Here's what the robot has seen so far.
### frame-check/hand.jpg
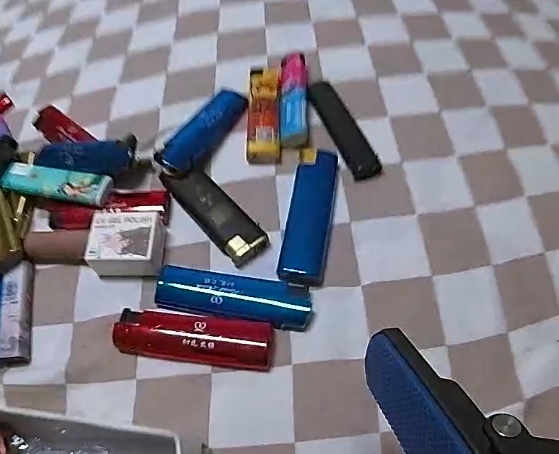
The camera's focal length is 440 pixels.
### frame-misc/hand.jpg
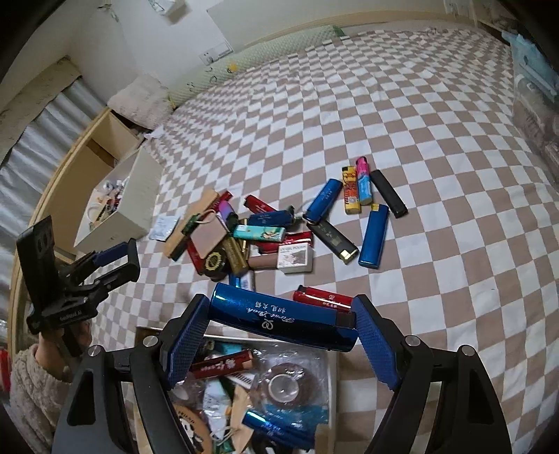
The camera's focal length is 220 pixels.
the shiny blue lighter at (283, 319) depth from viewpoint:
10.2 cm
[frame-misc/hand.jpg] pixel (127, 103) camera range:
66.3 cm
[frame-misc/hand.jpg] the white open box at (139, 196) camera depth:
47.8 cm
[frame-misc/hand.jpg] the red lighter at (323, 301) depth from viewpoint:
23.1 cm
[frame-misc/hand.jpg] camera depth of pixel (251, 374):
19.6 cm
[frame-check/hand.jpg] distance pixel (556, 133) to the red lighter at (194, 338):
28.1 cm
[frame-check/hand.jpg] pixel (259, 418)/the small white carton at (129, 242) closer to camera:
pixel (259, 418)
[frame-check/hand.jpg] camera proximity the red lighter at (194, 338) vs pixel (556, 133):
the red lighter at (194, 338)
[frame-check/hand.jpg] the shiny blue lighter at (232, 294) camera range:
21.8 cm
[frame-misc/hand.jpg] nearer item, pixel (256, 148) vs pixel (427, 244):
pixel (427, 244)
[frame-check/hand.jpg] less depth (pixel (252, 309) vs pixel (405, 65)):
pixel (252, 309)
